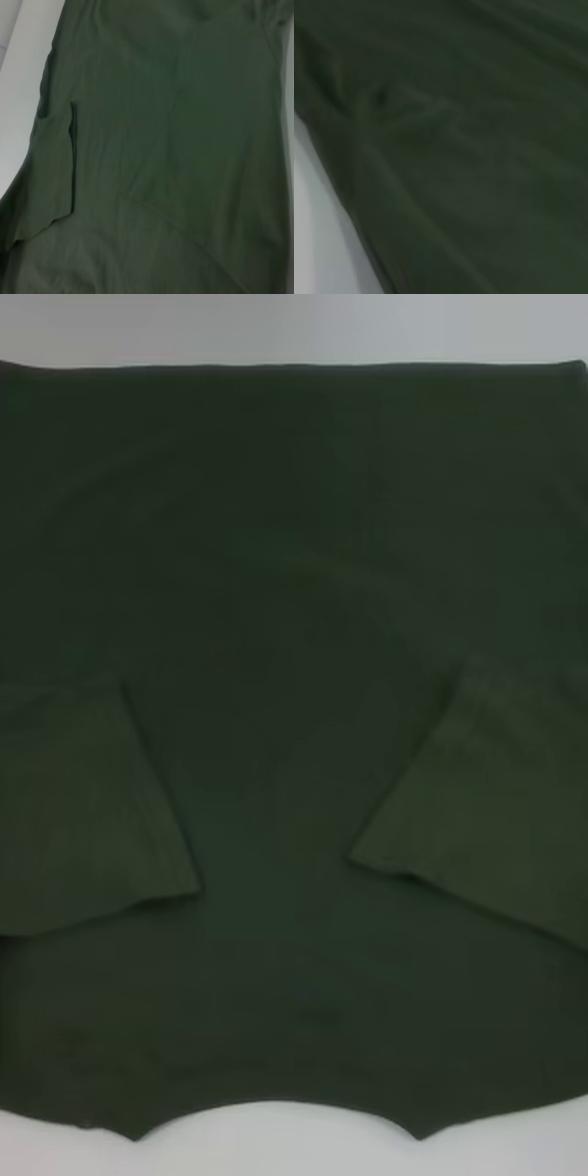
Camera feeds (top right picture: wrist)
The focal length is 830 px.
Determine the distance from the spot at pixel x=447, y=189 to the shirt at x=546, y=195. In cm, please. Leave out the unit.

5.3

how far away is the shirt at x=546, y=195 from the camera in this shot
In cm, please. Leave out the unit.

36.2

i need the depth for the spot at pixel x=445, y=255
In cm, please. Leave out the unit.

29.3

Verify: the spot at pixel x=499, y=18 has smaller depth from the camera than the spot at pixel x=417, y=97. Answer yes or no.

no

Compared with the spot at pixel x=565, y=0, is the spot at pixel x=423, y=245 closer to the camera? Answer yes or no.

yes

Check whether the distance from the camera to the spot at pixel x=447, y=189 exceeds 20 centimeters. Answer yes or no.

yes

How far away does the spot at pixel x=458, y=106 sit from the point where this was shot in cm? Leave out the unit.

39.1

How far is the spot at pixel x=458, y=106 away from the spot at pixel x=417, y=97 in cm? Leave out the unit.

2.3

